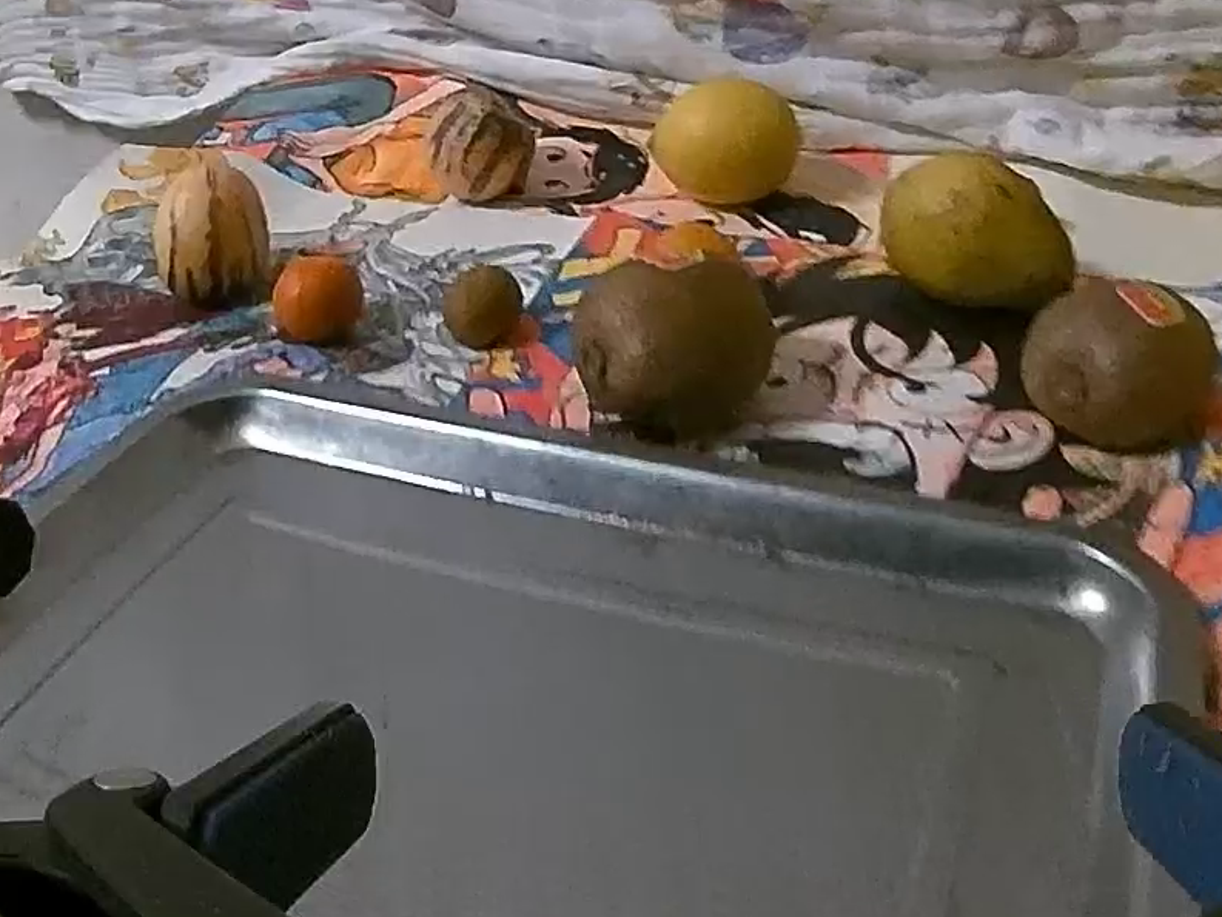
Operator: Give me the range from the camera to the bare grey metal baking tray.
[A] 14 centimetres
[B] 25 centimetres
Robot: [B] 25 centimetres
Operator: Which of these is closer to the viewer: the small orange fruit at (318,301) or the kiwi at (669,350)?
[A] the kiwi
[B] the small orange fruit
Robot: [A] the kiwi
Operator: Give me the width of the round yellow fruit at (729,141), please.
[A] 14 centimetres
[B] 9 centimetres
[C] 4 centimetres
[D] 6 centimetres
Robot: [D] 6 centimetres
